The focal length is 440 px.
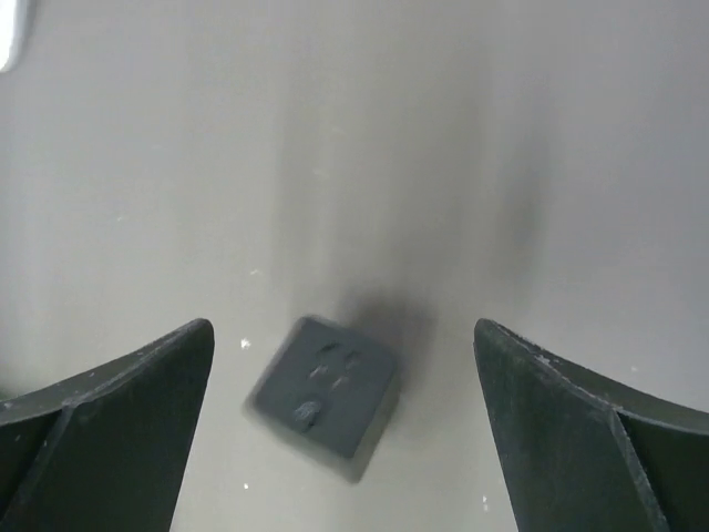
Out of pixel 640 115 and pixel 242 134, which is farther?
pixel 242 134

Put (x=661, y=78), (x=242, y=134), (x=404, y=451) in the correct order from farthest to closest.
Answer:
(x=242, y=134) → (x=404, y=451) → (x=661, y=78)

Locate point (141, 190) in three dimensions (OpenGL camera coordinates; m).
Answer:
(-0.166, 0.062, -0.336)

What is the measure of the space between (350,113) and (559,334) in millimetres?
177

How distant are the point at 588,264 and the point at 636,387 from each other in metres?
0.068

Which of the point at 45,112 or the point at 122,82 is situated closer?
the point at 122,82

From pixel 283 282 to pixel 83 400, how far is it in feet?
0.711

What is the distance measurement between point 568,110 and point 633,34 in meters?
0.043

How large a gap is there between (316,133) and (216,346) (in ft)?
0.553

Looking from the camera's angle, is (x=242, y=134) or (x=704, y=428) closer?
(x=704, y=428)

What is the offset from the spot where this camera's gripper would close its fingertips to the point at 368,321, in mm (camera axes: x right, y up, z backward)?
(12, -13, -125)

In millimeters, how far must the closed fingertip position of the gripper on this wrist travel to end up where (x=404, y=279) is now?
120

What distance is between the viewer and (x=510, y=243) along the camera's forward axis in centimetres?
23.9

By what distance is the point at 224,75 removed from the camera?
0.984 feet

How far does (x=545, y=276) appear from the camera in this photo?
234 millimetres

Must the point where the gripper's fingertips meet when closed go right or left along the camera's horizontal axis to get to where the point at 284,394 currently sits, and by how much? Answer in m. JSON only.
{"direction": "left", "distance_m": 0.031}

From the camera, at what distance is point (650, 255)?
21.5 cm

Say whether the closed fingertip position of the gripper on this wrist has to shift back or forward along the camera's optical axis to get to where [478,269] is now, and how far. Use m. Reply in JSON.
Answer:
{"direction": "forward", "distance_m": 0.098}

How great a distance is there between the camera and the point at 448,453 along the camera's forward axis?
261 millimetres

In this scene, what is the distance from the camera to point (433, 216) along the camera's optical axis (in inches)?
10.00

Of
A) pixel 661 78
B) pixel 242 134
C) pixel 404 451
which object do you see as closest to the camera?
pixel 661 78

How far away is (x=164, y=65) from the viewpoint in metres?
0.318

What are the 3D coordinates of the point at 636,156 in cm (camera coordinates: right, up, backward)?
(14.1, 5.6, -21.4)

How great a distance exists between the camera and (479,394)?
25.2 cm

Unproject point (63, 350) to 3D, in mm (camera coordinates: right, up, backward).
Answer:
(-260, -72, -383)

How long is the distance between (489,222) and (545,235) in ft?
0.100

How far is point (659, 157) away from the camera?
0.691 feet
